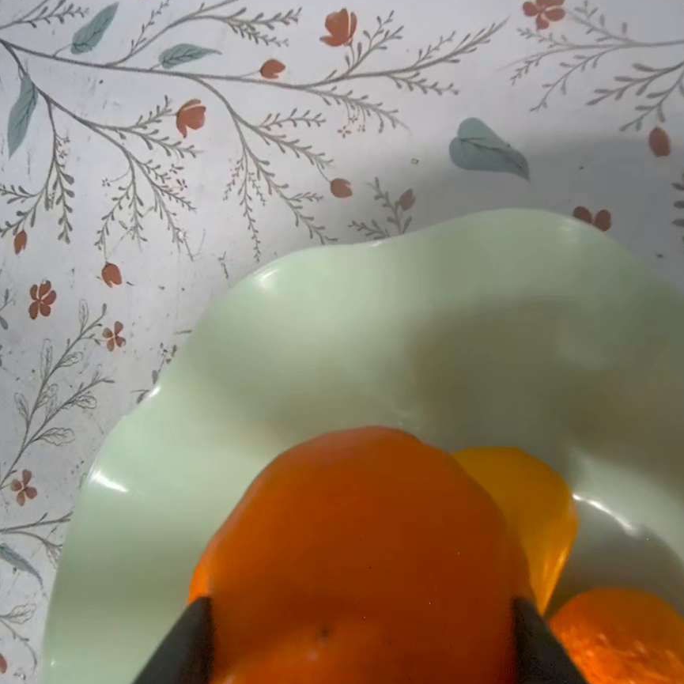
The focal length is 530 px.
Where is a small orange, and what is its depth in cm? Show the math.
Pixel: (362, 573)
Opposite edges: (213, 620), (512, 620)
Apparent size = 512 - 213 = 299 px
True size ≈ 4.7 cm
Distance = focal length × true size / apparent size = 530 × 4.7 / 299 = 8.3 cm
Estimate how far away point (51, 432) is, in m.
0.236
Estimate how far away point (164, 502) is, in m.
0.162
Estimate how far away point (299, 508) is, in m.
0.089
